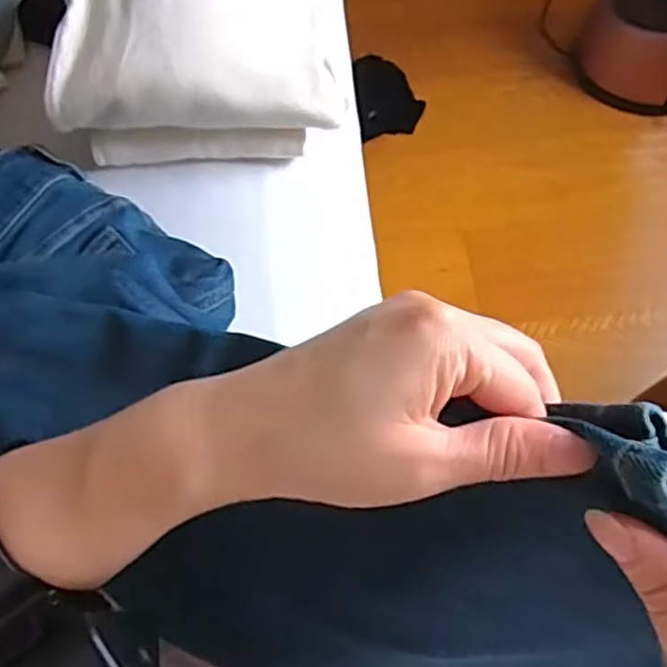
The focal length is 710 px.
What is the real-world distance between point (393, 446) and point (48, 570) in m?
0.116

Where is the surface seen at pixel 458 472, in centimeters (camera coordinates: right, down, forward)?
(3.8, 4.2, 21.9)

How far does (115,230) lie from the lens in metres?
0.538

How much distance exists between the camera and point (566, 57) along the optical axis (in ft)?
4.028

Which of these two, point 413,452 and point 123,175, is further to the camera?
point 123,175

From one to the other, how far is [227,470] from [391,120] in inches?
42.48

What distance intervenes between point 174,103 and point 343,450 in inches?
16.09

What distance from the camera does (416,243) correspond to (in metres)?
1.110

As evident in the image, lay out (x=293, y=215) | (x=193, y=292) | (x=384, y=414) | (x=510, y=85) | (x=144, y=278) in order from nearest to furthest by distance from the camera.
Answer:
(x=384, y=414), (x=144, y=278), (x=193, y=292), (x=293, y=215), (x=510, y=85)

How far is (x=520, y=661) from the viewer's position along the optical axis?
288 millimetres

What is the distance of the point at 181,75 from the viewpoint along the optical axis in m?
0.528

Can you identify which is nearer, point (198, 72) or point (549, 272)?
point (198, 72)

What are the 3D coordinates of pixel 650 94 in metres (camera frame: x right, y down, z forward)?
(0.531, -0.402, 1.172)

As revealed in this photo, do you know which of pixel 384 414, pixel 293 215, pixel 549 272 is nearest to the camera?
pixel 384 414

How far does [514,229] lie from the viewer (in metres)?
1.072

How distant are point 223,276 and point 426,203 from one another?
661mm

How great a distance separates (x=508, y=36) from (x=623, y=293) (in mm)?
536

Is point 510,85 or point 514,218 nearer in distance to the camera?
point 514,218

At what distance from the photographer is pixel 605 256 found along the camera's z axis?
3.412 ft

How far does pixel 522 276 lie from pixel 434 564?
0.831m

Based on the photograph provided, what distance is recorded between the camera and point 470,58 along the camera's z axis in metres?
1.246

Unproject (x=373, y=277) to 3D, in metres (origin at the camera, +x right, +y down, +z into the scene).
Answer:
(0.041, -0.057, 0.716)

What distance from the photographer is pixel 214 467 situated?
218mm
